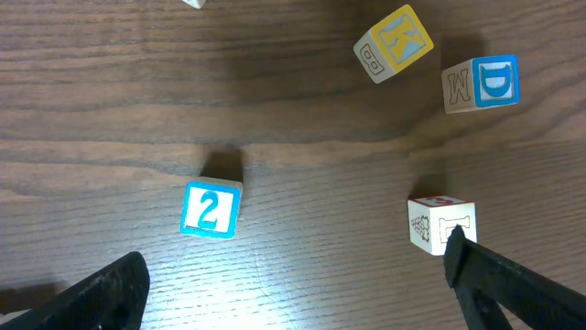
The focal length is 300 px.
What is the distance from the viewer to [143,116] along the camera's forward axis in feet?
0.610

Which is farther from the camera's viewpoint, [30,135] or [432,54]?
[432,54]

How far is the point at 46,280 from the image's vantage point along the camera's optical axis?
0.184m

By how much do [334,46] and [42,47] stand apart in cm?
18.0

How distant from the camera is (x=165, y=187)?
0.621ft

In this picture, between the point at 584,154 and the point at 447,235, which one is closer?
the point at 447,235

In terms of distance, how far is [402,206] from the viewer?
0.682ft

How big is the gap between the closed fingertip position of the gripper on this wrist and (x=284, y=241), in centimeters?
10.6

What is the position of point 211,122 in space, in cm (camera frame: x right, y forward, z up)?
(-5.0, 19.1, 2.6)

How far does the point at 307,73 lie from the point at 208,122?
0.072 meters

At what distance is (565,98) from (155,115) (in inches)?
11.50

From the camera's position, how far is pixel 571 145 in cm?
22.1

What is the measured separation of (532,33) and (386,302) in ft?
0.724

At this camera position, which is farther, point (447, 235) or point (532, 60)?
point (532, 60)

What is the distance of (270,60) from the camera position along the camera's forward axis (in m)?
0.193

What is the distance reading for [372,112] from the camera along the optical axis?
0.664 ft

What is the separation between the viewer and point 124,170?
18.6 cm

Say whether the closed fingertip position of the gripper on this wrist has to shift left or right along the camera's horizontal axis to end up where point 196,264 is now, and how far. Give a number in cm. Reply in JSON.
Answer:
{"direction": "left", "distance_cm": 6.1}

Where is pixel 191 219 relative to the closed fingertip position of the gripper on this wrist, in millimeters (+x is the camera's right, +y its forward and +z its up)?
(-54, 68, 4)

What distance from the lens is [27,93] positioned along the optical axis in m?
0.178

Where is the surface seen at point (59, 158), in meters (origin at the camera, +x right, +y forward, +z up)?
(-0.142, 0.181, 0.003)

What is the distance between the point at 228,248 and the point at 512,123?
0.726 feet

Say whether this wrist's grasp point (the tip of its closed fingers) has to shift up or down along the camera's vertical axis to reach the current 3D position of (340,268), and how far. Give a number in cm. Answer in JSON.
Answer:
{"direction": "down", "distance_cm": 3.7}

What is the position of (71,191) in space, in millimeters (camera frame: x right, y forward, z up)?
(-136, 183, -17)

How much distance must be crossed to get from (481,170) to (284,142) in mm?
145
